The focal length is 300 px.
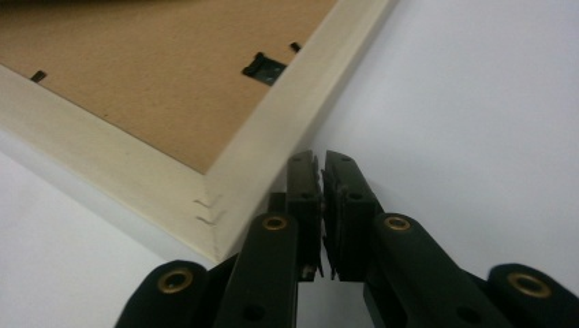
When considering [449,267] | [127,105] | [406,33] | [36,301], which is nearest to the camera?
[449,267]

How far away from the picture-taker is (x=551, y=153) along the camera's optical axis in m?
0.13

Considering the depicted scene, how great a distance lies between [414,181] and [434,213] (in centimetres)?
1.5

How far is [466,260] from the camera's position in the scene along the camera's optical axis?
0.356ft

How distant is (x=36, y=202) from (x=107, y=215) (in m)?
0.04

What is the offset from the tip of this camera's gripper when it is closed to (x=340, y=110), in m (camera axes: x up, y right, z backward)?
(0.031, 0.015, -0.024)

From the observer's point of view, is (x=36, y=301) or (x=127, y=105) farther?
(x=127, y=105)

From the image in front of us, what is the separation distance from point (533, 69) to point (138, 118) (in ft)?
0.64

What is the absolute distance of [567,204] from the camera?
4.64 inches

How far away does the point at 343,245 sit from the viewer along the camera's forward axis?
7.4 centimetres

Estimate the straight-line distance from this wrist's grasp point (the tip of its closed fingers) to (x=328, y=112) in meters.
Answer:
0.03

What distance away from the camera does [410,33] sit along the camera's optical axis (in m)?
0.17

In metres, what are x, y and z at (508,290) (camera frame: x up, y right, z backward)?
(-0.022, 0.038, -0.051)

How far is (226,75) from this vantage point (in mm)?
145

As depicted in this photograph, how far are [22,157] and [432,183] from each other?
0.17 meters

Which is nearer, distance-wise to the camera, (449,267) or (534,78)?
(449,267)

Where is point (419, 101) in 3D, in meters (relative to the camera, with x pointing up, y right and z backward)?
(0.030, 0.063, -0.143)

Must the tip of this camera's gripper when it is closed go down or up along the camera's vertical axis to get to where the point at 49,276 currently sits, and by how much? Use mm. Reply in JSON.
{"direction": "down", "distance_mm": 35}

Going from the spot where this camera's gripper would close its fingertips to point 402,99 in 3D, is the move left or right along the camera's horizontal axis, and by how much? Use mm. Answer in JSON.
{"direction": "right", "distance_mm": 46}

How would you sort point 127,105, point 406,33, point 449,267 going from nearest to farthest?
point 449,267 < point 127,105 < point 406,33

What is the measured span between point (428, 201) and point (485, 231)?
0.076 feet

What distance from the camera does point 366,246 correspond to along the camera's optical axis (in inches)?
2.88

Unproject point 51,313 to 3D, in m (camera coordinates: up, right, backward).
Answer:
(-0.052, -0.083, -0.103)

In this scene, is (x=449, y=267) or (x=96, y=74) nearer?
(x=449, y=267)

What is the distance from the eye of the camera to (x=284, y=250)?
6.1 centimetres

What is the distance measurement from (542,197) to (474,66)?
7.3 cm

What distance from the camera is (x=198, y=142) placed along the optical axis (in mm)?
118
